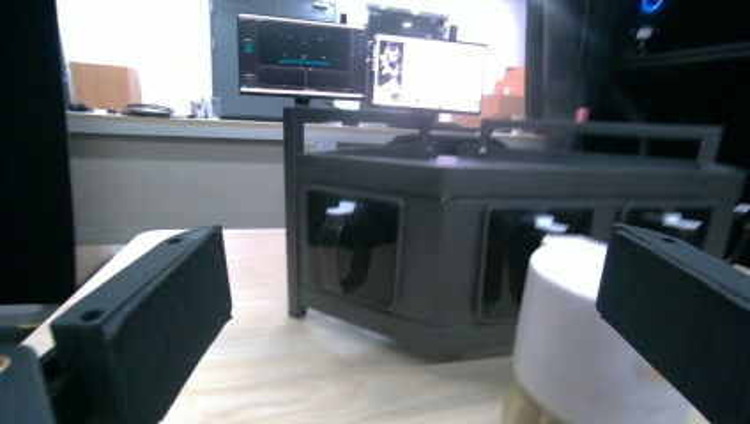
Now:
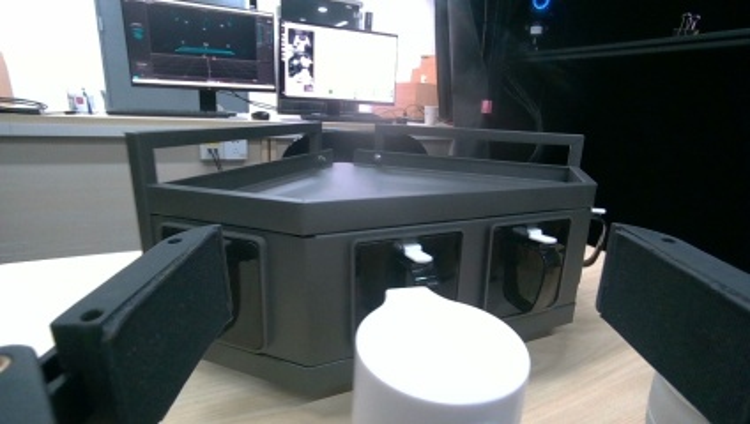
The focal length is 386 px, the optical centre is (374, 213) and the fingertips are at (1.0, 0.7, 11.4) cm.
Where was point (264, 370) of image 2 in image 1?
[390, 328]
